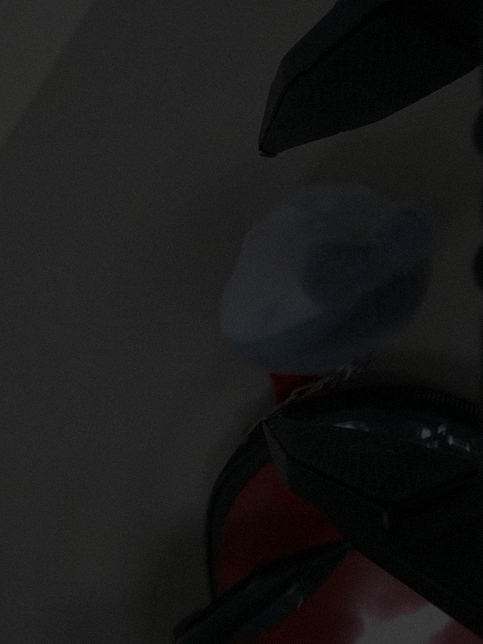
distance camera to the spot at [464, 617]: 54 millimetres
